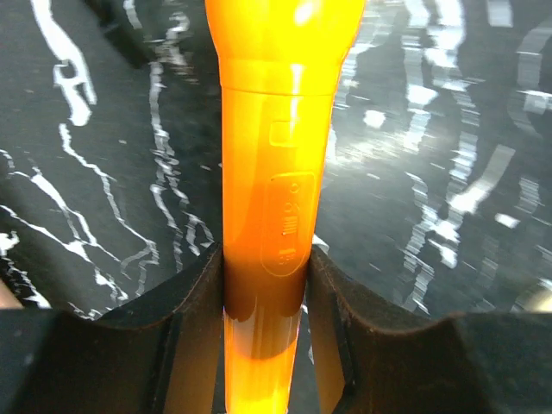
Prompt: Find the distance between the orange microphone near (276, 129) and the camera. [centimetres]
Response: 9.5 centimetres.

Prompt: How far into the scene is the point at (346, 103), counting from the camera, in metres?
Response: 0.142 metres.

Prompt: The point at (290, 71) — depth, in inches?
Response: 3.5 inches.

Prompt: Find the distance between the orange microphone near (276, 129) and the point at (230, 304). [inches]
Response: 2.8 inches.

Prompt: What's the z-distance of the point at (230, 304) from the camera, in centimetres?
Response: 13.0 centimetres.

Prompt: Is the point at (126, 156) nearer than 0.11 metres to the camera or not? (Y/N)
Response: N.

